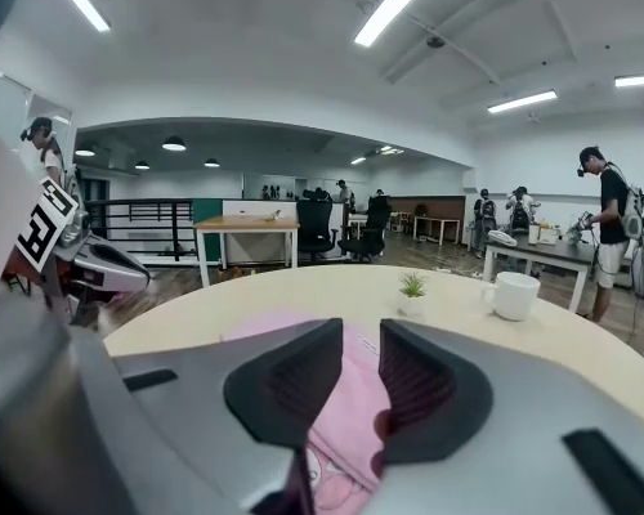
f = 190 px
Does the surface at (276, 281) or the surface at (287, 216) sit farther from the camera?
the surface at (287, 216)

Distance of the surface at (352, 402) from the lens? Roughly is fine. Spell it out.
twenty centimetres

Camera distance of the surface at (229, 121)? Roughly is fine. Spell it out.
two hundred forty-two centimetres

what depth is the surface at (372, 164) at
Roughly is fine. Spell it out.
five hundred twenty-one centimetres

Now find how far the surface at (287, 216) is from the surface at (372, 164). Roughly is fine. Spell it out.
three hundred eighty-six centimetres

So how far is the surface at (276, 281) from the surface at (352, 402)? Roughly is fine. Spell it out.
forty-four centimetres

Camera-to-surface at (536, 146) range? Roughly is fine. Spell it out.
one hundred ninety-seven centimetres

